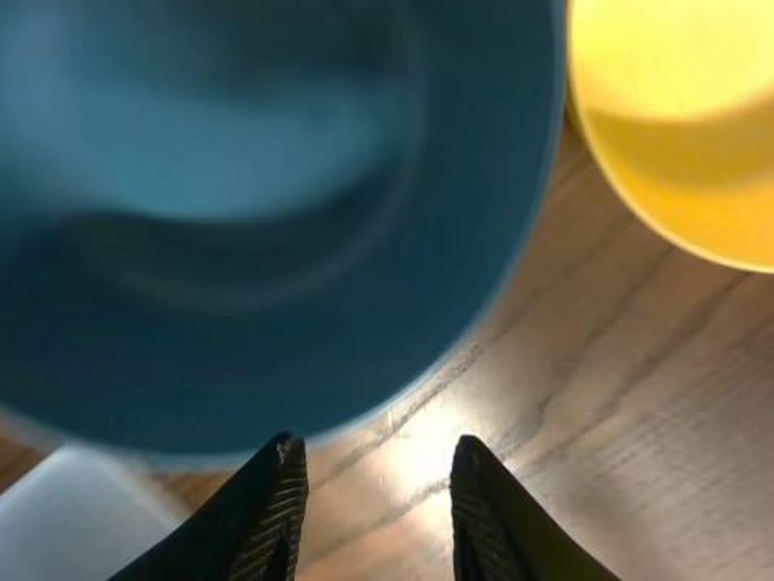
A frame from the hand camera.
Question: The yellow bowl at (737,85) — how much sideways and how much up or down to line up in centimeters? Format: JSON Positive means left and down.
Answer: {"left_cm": -10.8, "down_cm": -6.1}

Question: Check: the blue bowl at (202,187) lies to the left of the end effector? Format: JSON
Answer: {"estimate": true}

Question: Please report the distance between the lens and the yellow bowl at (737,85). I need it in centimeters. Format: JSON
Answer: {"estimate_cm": 15.5}

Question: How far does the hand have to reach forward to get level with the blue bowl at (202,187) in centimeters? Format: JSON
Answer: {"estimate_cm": 9.8}

